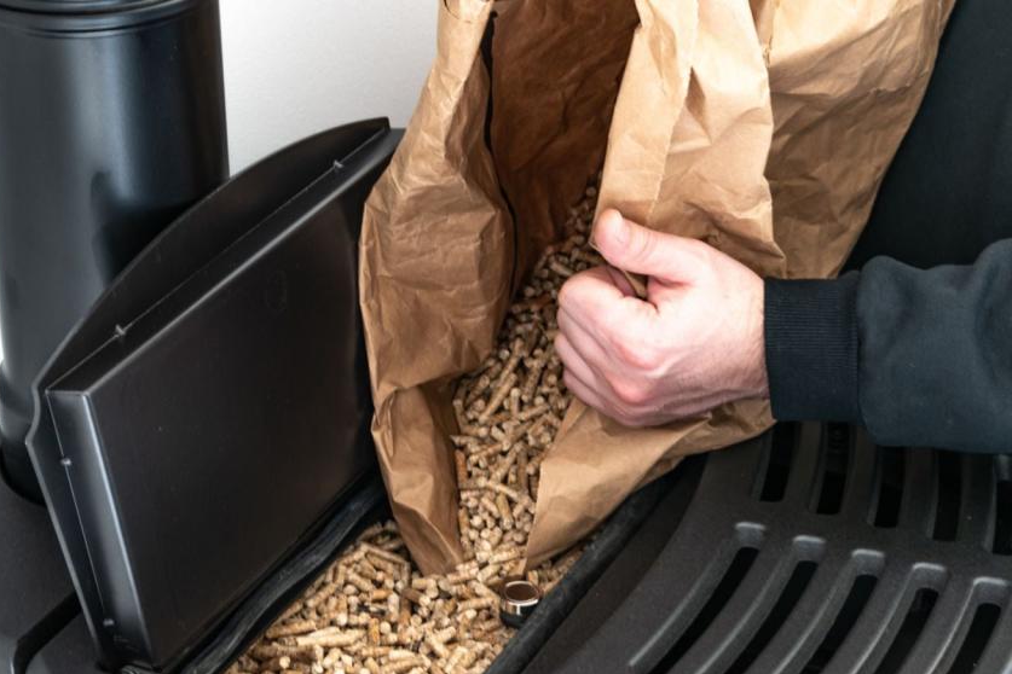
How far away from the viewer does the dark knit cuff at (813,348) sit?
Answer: Roughly 123.3 cm
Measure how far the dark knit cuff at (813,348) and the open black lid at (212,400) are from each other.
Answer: Roughly 30.5 cm
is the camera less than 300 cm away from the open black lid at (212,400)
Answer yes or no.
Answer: Yes
